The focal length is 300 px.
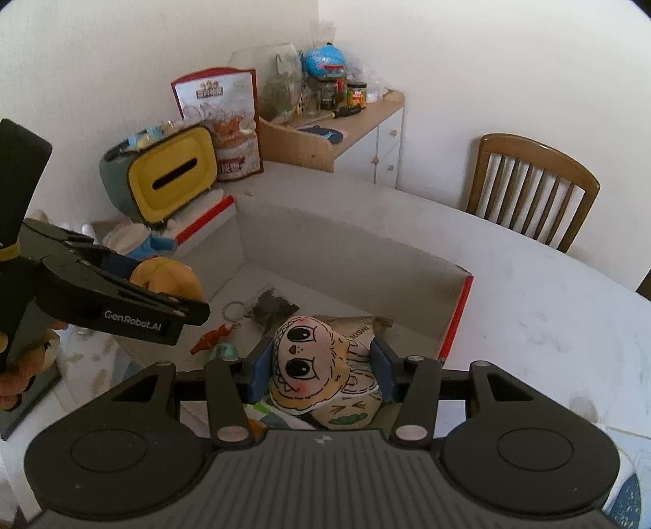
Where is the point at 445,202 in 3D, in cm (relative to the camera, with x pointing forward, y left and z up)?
(115.6, -50.2, 28.2)

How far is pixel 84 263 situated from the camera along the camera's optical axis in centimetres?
13.7

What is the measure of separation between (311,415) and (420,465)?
19.0 cm

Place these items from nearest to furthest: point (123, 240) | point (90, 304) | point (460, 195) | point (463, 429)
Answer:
point (463, 429) < point (90, 304) < point (123, 240) < point (460, 195)

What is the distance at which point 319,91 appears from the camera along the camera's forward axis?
811 millimetres

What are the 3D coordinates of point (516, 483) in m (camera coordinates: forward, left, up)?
(0.036, -0.034, -0.037)

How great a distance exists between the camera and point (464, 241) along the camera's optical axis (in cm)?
43.8

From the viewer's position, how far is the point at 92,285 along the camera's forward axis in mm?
114

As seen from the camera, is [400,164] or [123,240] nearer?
[123,240]

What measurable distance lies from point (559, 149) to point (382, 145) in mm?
654

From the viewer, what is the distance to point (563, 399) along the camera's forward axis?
0.247 metres

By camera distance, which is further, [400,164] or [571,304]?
[400,164]

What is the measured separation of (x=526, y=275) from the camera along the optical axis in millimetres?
383

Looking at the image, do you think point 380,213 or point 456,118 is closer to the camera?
point 380,213

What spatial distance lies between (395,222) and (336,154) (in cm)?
22.9

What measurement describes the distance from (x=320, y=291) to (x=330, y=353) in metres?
0.240

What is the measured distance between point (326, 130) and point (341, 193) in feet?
0.851

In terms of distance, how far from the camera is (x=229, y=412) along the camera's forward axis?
6.4 centimetres

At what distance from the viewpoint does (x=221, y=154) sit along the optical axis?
537 mm

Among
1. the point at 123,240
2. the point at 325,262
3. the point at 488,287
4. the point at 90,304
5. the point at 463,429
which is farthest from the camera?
the point at 123,240

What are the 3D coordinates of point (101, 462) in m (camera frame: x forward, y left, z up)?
(0.038, 0.042, -0.037)

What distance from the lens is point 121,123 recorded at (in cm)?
47.6

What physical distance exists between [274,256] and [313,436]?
0.328 m
